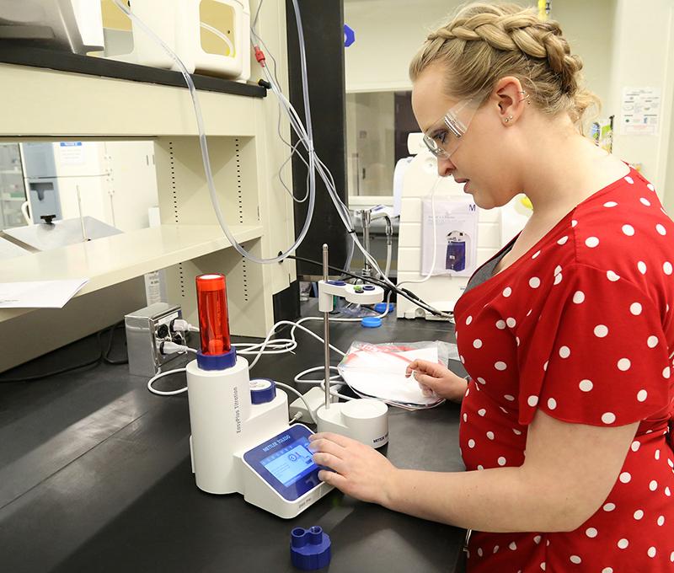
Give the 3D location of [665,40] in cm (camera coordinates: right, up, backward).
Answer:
(200, 150, -341)

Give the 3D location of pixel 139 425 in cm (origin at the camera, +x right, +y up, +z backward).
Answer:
(-41, -28, -115)

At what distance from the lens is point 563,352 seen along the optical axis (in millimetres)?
674

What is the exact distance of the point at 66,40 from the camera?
2.84 feet

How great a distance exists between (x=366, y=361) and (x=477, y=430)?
19.0 inches

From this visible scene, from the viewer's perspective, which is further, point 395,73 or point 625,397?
point 395,73

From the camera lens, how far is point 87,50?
0.94 metres

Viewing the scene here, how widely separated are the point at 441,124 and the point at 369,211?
1.18 metres

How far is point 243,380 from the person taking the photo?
896 mm

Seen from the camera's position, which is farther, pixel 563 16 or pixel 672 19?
pixel 563 16

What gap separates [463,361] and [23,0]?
0.81m

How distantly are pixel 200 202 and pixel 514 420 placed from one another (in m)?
1.09

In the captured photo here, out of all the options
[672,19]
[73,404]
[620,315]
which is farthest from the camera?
[672,19]

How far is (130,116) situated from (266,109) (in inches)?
24.4

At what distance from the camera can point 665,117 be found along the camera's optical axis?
3471 mm

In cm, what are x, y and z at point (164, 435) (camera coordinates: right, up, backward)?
(-34, -29, -111)

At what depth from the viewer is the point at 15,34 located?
0.79 metres

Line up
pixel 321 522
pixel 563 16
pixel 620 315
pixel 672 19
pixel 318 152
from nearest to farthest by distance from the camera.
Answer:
pixel 620 315 → pixel 321 522 → pixel 318 152 → pixel 672 19 → pixel 563 16

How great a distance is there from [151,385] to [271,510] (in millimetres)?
593

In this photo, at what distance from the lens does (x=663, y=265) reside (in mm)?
693

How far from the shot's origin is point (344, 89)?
5.41 feet

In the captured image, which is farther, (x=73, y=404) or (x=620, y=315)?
(x=73, y=404)

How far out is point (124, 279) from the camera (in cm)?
102
